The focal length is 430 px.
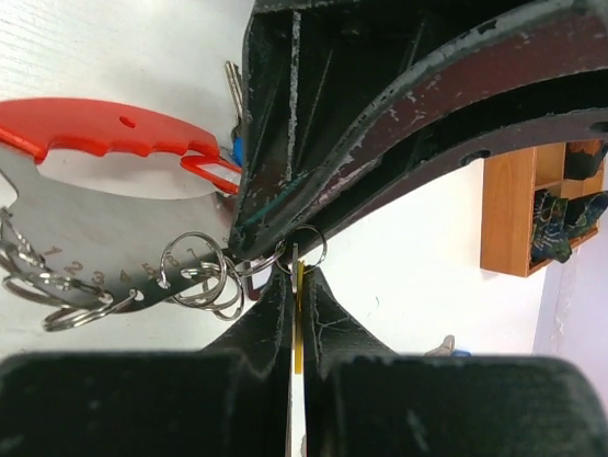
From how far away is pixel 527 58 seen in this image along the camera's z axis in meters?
0.077

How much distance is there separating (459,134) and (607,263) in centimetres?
59.6

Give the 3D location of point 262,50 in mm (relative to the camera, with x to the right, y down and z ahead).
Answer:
(-13, -56, 133)

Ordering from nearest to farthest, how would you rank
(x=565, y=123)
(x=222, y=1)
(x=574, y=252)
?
1. (x=565, y=123)
2. (x=222, y=1)
3. (x=574, y=252)

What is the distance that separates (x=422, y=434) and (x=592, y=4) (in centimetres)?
6.8

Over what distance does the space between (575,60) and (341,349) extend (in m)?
0.066

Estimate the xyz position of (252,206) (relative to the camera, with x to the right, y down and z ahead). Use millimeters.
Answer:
(-17, -7, 140)

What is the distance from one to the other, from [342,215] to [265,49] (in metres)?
0.057

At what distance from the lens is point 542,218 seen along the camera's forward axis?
426 millimetres

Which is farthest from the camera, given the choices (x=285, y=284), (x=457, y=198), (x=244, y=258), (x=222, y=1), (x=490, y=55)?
(x=457, y=198)

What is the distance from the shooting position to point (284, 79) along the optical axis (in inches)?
5.28

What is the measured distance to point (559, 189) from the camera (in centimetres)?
45.9

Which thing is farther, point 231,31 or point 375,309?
point 375,309

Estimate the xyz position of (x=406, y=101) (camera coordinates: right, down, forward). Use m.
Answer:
(0.023, -0.028, 0.093)

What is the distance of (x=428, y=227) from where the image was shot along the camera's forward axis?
1.243ft

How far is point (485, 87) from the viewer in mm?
87

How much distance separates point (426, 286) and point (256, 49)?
306 mm

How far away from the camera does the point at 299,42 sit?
0.116 meters

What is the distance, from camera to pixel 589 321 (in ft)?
1.909

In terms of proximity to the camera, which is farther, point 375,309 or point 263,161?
point 375,309

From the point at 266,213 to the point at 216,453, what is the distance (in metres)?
0.107

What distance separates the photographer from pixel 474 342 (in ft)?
1.553

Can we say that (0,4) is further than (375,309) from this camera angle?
No
